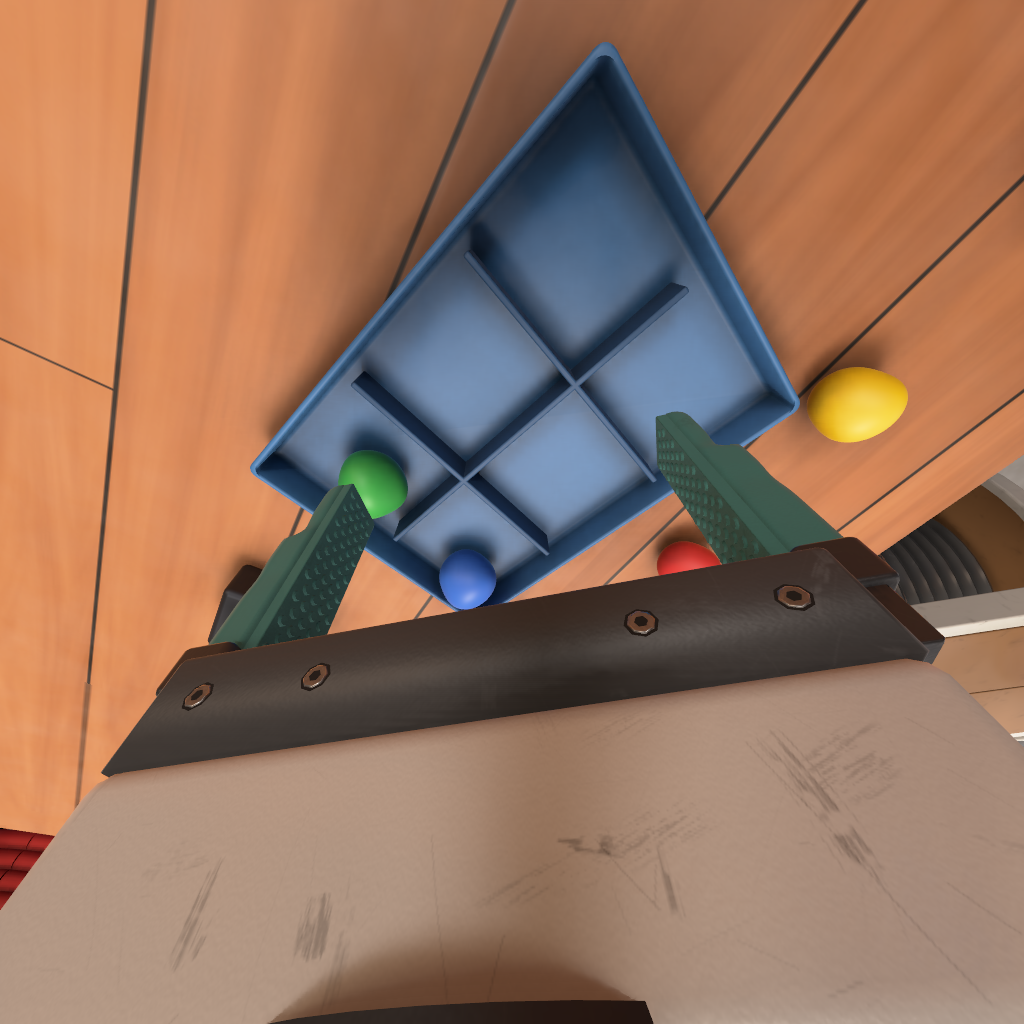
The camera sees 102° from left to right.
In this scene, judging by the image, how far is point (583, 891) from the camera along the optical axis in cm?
3.6

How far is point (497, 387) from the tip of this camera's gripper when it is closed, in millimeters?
72

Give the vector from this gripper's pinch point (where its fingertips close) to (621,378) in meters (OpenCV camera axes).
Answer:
(0.057, -0.053, 0.052)

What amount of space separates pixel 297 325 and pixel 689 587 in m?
0.206

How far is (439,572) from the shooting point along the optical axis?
27.2cm

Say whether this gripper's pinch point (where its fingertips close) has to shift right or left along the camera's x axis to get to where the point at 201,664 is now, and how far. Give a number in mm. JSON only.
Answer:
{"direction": "left", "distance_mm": 52}

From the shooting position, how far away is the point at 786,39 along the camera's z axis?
0.143 m

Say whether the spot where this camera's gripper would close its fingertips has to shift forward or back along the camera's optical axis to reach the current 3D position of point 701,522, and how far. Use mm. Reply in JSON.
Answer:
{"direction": "back", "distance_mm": 39}

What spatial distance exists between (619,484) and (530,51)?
7.20 inches

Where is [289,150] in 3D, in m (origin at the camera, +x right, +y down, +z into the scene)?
(-0.085, -0.138, 0.157)

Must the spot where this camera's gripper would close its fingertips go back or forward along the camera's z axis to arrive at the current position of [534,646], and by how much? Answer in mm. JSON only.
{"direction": "back", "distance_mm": 93}

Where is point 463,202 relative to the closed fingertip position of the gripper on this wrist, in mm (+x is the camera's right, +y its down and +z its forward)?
(-17, -112, 15)

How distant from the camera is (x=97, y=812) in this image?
53mm

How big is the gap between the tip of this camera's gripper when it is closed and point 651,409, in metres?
0.105

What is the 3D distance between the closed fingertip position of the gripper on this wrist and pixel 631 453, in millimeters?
86

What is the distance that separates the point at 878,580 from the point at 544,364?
0.162m

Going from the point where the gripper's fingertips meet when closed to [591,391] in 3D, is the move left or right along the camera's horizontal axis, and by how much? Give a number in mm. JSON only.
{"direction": "right", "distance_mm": 43}

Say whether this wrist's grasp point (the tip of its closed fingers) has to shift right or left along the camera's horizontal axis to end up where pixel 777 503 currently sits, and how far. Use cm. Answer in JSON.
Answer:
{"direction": "right", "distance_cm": 6.1}

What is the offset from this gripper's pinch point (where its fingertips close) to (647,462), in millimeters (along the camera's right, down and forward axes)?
(79, -14, 79)

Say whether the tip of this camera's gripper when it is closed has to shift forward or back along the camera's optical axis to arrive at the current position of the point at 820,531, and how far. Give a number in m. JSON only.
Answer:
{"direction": "back", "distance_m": 0.071}
